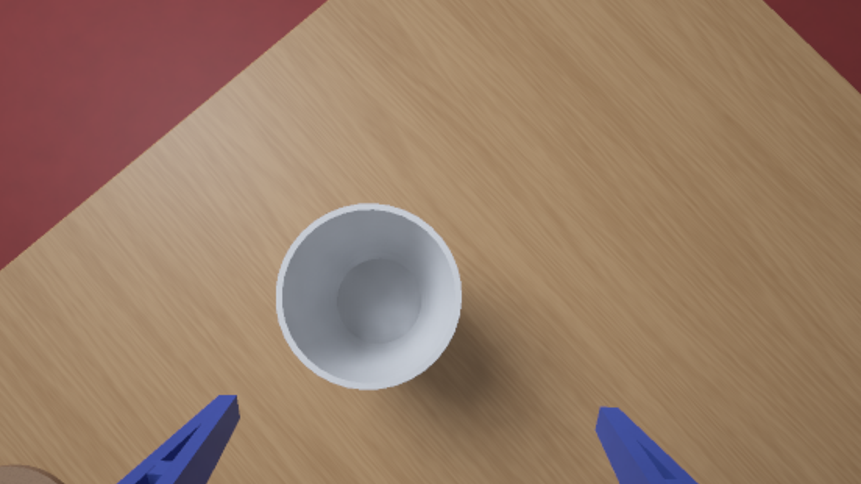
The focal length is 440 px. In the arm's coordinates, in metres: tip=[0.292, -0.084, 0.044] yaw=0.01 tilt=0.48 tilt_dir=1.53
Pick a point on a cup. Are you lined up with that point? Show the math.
Cup: at (368, 295)
Where the gripper would land: (410, 360)
Gap right in the image: about -0.028 m
Gap up in the image: about 0.035 m
Image right, in the arm's axes = (cos(yaw), sin(yaw)) = (cos(0.01), sin(0.01)) = (1.000, 0.010)
Image up, in the arm's axes = (-sin(yaw), cos(yaw)) = (-0.010, 1.000)
Move = gap right * image right + gap up * image up = -0.028 * (1.000, 0.010) + 0.035 * (-0.010, 1.000) = (-0.028, 0.035) m
Goal = tip + move = (0.292, -0.084) + (-0.028, 0.035) = (0.264, -0.049) m
Distance to move = sqrt((-0.028)^2 + 0.035^2) = 0.045 m
Lined up (within 0.02 m)? 0.045 >= 0.02, so no
